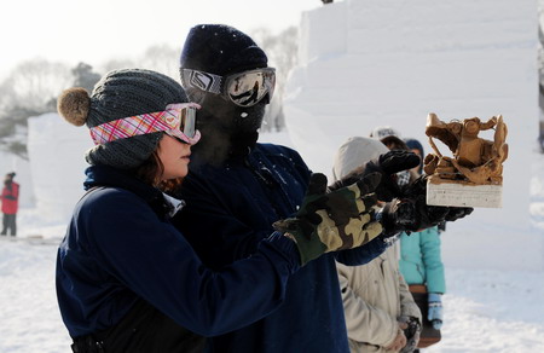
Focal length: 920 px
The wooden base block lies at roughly 7 feet from the camera.
